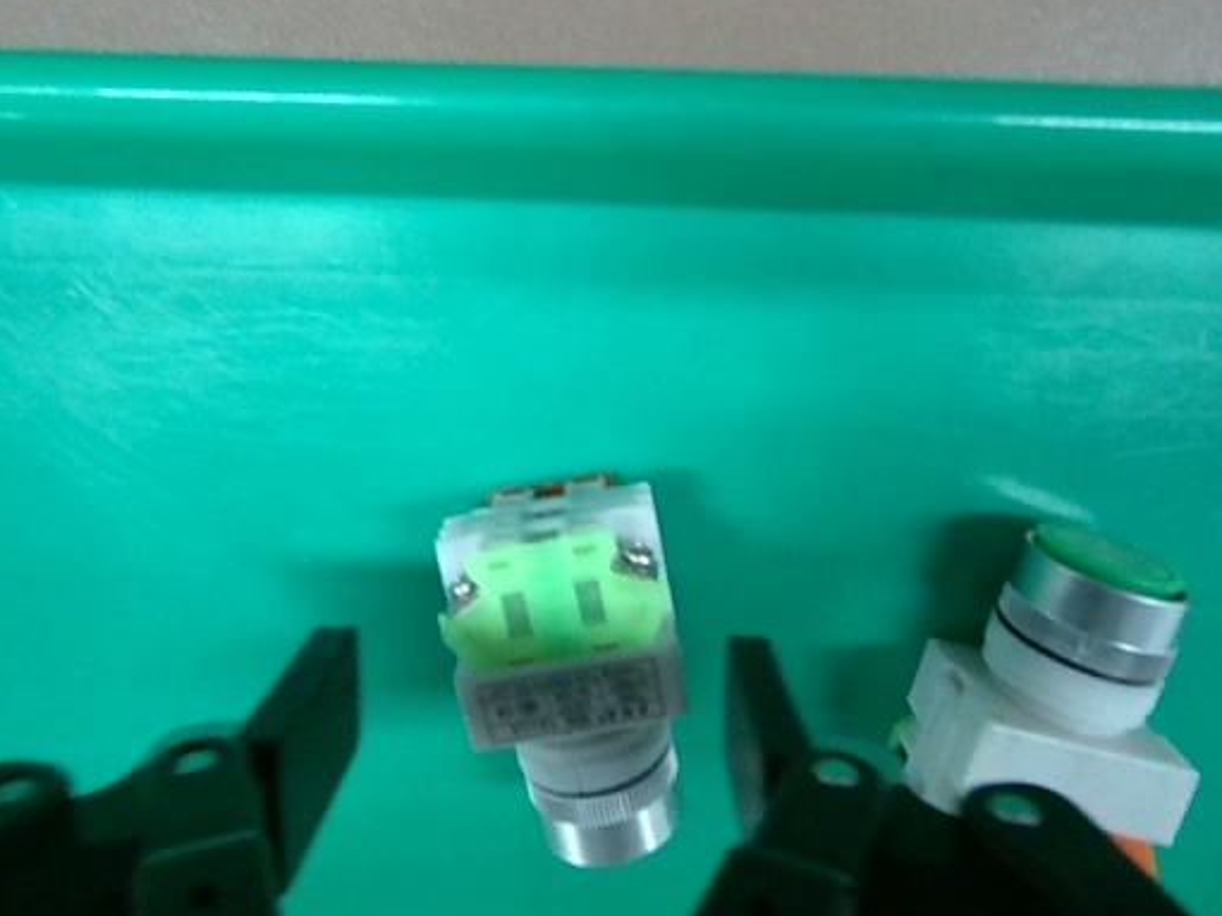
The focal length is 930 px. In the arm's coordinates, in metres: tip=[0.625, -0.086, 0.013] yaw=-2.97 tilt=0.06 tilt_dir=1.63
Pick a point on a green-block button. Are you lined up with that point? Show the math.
Green-block button: pixel (570, 678)
Going straight down, the gripper lands at: (540, 712)
Offset right in the picture ~ 0.007 m
Offset up in the picture ~ 0.014 m
Picture right, in the arm's axes = (cos(yaw), sin(yaw)) = (cos(-2.97), sin(-2.97)) = (-0.985, -0.171)
Picture up, in the arm's axes = (-sin(yaw), cos(yaw)) = (0.171, -0.985)
Move = offset right * picture right + offset up * picture up = 0.007 * (-0.985, -0.171) + 0.014 * (0.171, -0.985) = (-0.005, -0.015) m
Target = tip + move = (0.625, -0.086) + (-0.005, -0.015) = (0.620, -0.101) m
Length of the move = sqrt((-0.005)**2 + (-0.015)**2) = 0.016 m
Lined up (within 0.02 m)? 0.016 < 0.02, so yes
